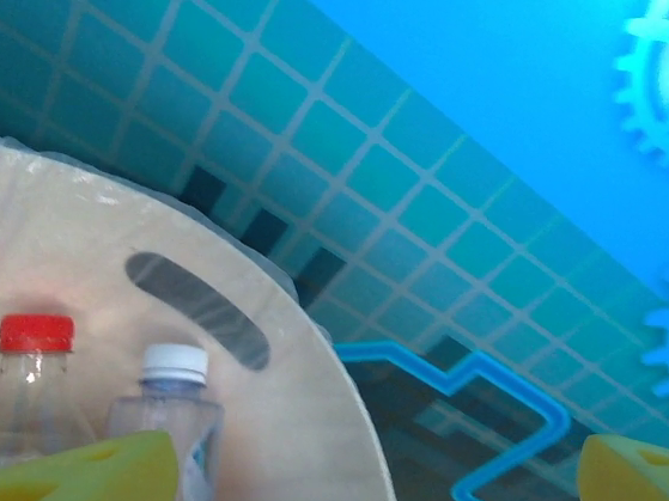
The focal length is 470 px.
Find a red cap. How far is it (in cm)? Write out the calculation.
Pixel: (25, 334)
Edge pixels: (36, 315), (36, 352)
Span in the image = 352 - 315 = 37 px
Real span: about 1.7 cm
Depth = focal length * real span / span in the image = 470 * 1.7 / 37 = 21.6 cm
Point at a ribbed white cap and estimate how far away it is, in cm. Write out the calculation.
Pixel: (166, 361)
Edge pixels: (144, 360), (208, 365)
Span in the image = sqrt((208 - 144)^2 + (365 - 360)^2) = 64 px
Real span: about 3.2 cm
Depth = focal length * real span / span in the image = 470 * 3.2 / 64 = 23.5 cm
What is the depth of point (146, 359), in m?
0.241
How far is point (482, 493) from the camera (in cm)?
43.1
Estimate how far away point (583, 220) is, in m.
0.271
